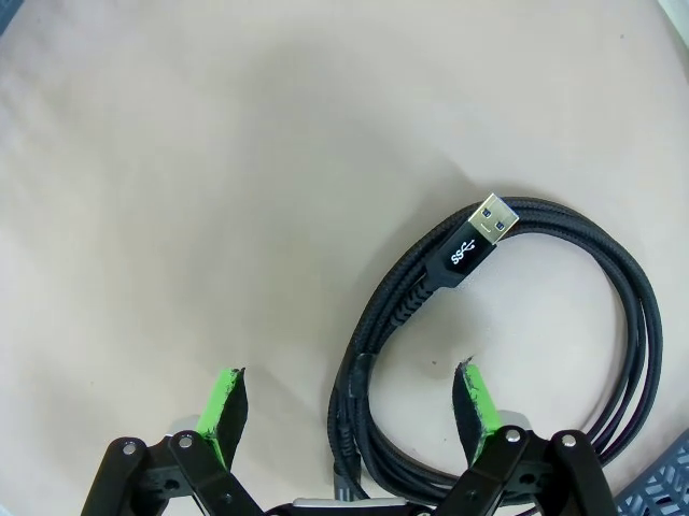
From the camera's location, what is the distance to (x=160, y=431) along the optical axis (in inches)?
6.61

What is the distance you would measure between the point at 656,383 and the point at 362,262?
162mm

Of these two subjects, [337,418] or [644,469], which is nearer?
[337,418]

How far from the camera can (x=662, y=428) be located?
0.181 meters

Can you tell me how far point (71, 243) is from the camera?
14.2 cm

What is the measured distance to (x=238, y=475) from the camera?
0.176 metres

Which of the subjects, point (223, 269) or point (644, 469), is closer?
point (223, 269)

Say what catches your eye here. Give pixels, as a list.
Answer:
- coiled black USB cable [603, 301]

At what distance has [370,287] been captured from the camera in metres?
0.150

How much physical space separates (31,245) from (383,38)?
179mm

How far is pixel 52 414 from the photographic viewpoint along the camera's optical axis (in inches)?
6.60

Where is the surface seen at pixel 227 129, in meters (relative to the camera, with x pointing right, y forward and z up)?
(-0.043, 0.133, 0.050)

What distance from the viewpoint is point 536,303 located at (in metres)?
0.153

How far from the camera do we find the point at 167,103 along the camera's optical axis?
0.424ft

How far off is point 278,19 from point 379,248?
3.75 inches

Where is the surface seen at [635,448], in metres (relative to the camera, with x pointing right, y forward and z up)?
(0.192, 0.183, -0.120)

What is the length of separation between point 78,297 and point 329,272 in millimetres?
117

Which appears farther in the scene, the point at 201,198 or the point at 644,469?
the point at 644,469
